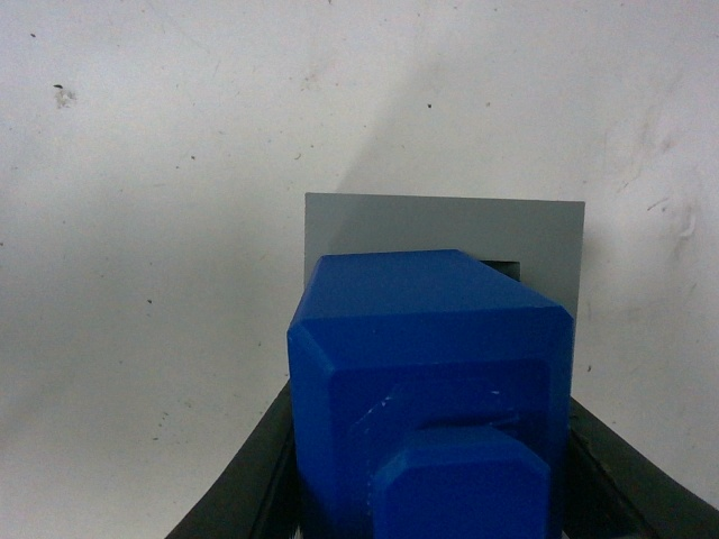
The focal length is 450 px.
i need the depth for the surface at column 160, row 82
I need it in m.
About 0.216 meters
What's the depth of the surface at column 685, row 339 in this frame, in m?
About 0.229 meters
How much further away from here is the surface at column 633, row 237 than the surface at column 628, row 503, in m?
About 0.162 meters
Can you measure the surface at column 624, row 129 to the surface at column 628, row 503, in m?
About 0.212 meters
